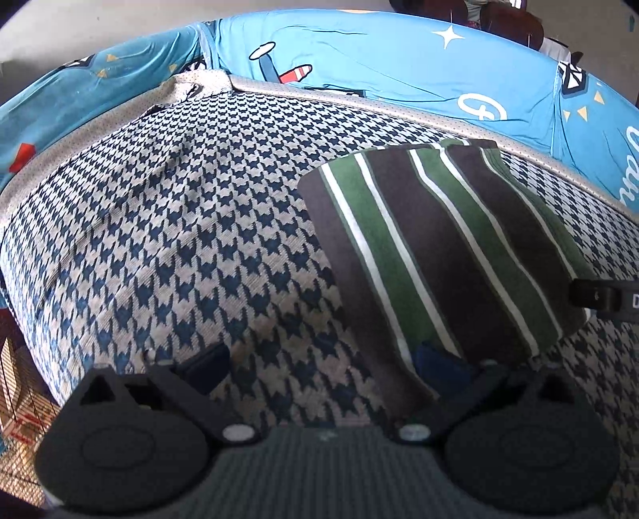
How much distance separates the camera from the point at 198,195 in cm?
26.8

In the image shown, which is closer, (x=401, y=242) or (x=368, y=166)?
(x=401, y=242)

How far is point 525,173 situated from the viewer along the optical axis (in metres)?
0.312

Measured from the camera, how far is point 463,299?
17.4 centimetres

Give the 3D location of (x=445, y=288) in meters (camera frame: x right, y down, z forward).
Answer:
(0.077, 0.008, 0.180)

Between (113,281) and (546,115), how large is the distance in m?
0.579

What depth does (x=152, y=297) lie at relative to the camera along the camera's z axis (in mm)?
187

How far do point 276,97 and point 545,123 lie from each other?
45.4cm

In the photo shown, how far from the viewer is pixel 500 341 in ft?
0.511

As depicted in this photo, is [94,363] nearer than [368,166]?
Yes

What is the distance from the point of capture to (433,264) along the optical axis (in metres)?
0.189

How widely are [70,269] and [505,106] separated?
0.589 meters

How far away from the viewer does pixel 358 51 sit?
0.408 meters

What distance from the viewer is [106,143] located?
35.6cm

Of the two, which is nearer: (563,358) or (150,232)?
(563,358)

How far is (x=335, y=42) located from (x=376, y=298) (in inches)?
19.55

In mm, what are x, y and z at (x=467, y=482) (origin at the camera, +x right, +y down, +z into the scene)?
(27, 39, 41)

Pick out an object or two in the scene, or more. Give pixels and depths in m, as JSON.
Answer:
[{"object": "striped garment", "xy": [435, 256], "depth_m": 0.192}, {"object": "houndstooth cover", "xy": [168, 223], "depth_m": 0.236}]
